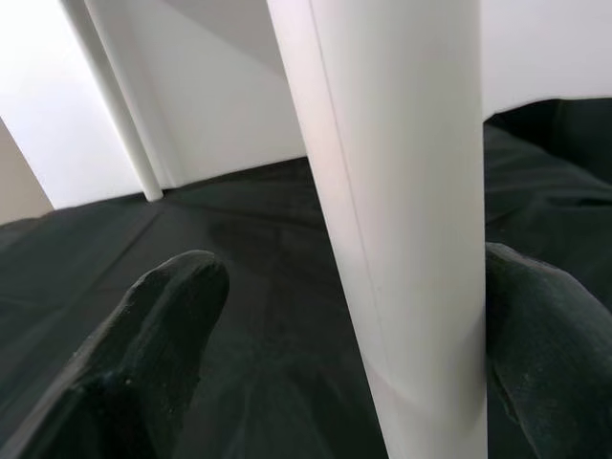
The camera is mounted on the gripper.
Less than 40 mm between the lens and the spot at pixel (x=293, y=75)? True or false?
false

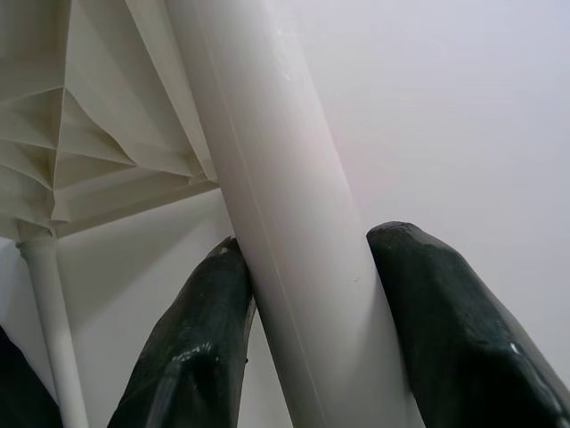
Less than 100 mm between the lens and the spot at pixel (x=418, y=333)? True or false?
true

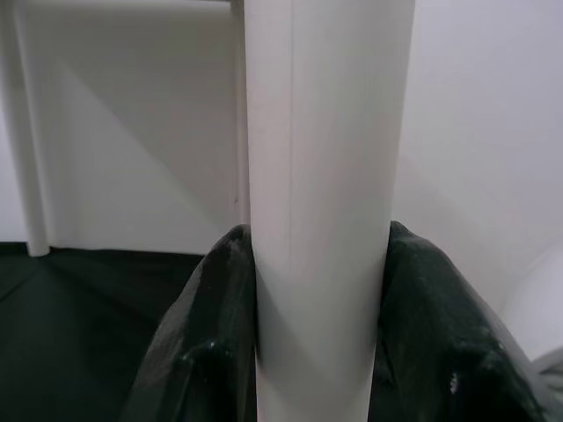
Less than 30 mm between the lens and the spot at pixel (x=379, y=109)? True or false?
false

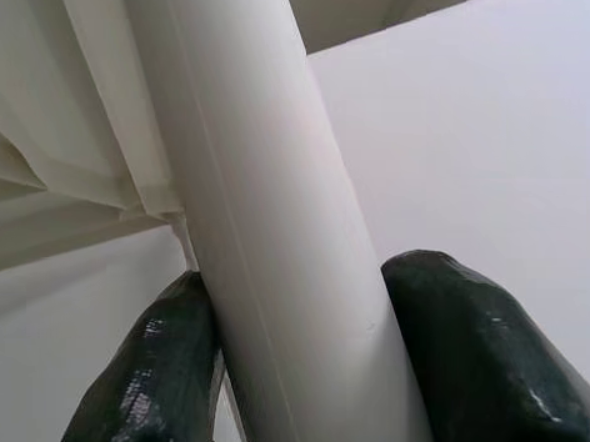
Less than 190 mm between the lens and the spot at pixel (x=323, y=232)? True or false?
true

